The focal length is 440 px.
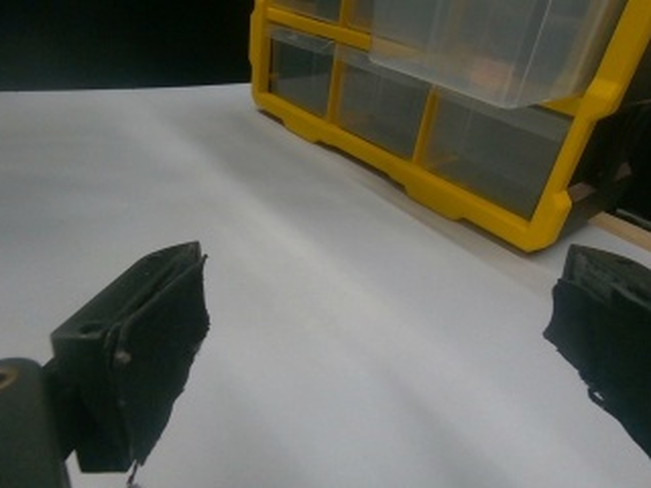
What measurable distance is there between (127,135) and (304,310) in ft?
1.00

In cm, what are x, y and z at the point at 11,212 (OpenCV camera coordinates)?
(-21.5, -2.2, 30.5)

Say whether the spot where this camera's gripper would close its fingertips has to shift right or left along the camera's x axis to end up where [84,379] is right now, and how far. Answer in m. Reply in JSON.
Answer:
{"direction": "left", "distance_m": 0.046}

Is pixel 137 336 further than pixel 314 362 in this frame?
No

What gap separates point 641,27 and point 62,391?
0.32 meters

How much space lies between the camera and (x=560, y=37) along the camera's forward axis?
231 millimetres

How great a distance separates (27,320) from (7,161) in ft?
0.69

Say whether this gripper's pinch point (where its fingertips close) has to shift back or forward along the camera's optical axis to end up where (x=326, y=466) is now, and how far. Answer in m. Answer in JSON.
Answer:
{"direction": "forward", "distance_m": 0.066}

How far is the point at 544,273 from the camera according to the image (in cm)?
32.2

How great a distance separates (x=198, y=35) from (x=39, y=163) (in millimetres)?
321

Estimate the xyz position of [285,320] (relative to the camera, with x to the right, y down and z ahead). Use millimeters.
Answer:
(-22, 43, 248)

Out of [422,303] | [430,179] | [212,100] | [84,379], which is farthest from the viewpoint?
[212,100]

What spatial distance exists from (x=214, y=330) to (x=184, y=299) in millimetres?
159

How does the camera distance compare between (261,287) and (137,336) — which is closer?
(137,336)

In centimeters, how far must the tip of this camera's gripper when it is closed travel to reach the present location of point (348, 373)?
12.3

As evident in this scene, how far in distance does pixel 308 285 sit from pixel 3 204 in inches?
8.89

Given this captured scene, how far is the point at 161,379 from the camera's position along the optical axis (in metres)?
0.08

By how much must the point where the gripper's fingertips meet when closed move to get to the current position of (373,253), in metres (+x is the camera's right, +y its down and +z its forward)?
(0.023, 0.000, 0.205)

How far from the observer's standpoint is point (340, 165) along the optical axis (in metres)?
0.45

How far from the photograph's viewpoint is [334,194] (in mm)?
390

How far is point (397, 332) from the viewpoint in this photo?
250 mm

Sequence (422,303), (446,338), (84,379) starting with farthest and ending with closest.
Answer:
(422,303) > (446,338) > (84,379)

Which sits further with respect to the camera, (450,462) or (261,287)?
(261,287)

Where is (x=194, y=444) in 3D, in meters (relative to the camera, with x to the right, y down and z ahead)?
(-0.053, 0.081, 0.180)

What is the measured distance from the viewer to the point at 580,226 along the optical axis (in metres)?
0.39

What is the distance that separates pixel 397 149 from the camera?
1.363 feet

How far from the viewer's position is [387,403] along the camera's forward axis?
0.682 ft
